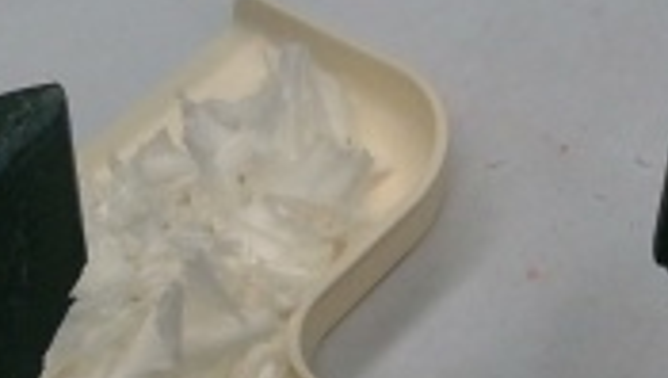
> Depth of the spot at x=620, y=63 from the viewer?
219 mm.
> Straight-line distance, the spot at x=559, y=257 to the spot at x=624, y=315?
19 mm.
> what's the gap in depth from the spot at x=639, y=318 to the spot at x=479, y=101
49 mm.
> Where along the depth axis is the spot at x=624, y=315, counting from the camera?
173 mm.
> Any idea how far the spot at x=479, y=101 is from the spot at x=620, y=63?
38 mm.
> Let me know the depth of the spot at x=101, y=55.
268 mm.
> From the spot at x=639, y=318, how far is the spot at x=559, y=185?
39 mm.
